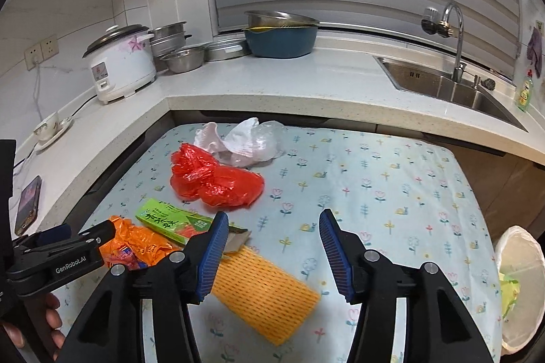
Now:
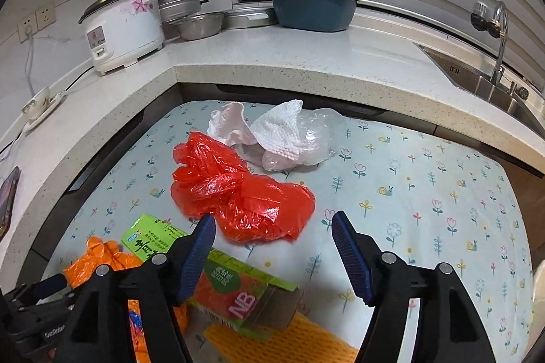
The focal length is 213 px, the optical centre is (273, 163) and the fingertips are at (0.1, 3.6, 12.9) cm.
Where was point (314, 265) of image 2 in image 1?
[263, 222]
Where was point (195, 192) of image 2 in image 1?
[185, 178]
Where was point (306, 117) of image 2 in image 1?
[256, 128]
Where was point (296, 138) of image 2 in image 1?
[250, 142]
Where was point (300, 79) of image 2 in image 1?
[260, 102]
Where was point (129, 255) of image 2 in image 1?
[140, 227]
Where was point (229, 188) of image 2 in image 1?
[207, 175]
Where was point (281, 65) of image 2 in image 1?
[245, 93]
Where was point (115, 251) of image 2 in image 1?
[130, 225]
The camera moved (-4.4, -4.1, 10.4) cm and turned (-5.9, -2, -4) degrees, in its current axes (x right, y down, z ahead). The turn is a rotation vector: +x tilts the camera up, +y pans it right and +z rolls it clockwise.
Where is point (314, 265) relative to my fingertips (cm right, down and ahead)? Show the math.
In image 1: (263, 222)
Lens distortion: too large to triangulate
Depth ≈ 16.6 cm
Right of the camera ≈ 3.5 cm
Down from the camera ≈ 8.8 cm
Offset = (right, down, depth) - fingertips = (3.5, 8.8, 16.6) - (0.1, 3.6, 12.9) = (3.4, 5.2, 3.7) cm
Between the fingers? no
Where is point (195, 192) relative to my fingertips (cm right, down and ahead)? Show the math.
In image 1: (185, 178)
Lens distortion: small
Corrected for the turn = (185, 178) rotated by (5.9, 2, 4) degrees = (194, 150)
Disparity in y = 150 - 192 = -42 px
Pixels from centre = 150 - 163 = -13 px
Depth = (focal length × move down - pixels from centre × move ahead) / disparity = (213 × (-4.1) - (-13) × 10.4) / (-42) = (-873.3 - (-135.2)) / (-42) = -738.1 / (-42) = 17.6 cm
Right of the camera ≈ -6.9 cm
Down from the camera ≈ 2.5 cm
Offset = (right, down, depth) - fingertips = (-6.9, 2.5, 17.6) - (0.1, 3.6, 12.9) = (-7.0, -1.1, 4.7) cm
Between the fingers? no
